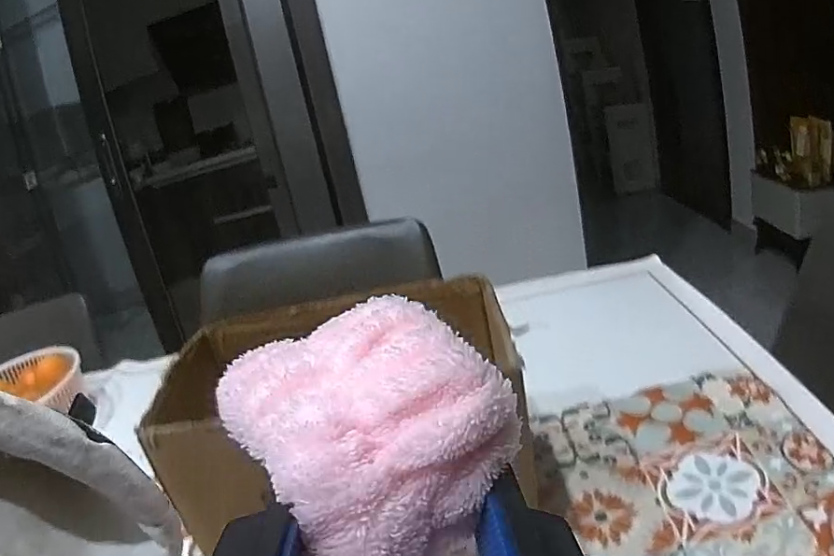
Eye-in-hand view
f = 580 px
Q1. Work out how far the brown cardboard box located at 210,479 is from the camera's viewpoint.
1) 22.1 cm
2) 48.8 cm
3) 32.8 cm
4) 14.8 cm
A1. 3)

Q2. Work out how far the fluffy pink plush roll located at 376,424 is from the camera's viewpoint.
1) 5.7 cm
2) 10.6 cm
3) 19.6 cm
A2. 2)

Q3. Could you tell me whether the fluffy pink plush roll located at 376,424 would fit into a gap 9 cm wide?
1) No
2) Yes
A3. 2)

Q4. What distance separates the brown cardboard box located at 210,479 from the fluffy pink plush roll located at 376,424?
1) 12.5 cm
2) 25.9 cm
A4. 2)

